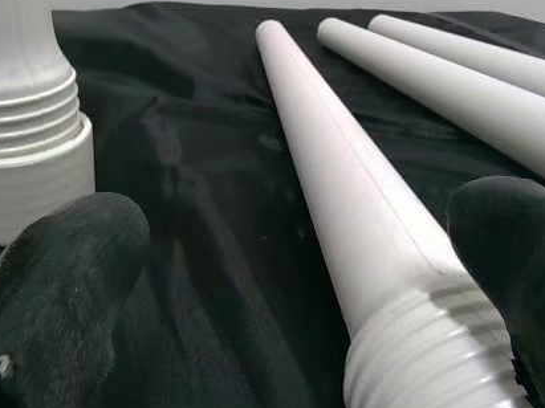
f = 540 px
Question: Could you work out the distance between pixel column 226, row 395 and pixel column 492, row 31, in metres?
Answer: 0.505 metres

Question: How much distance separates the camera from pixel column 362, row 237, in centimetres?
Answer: 14.0 centimetres

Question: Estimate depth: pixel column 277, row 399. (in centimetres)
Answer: 14.2 centimetres

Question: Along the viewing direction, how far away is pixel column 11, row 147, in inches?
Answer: 6.9 inches

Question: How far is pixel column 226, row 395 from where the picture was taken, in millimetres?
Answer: 143 millimetres

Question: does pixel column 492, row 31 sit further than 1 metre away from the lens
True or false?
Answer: false

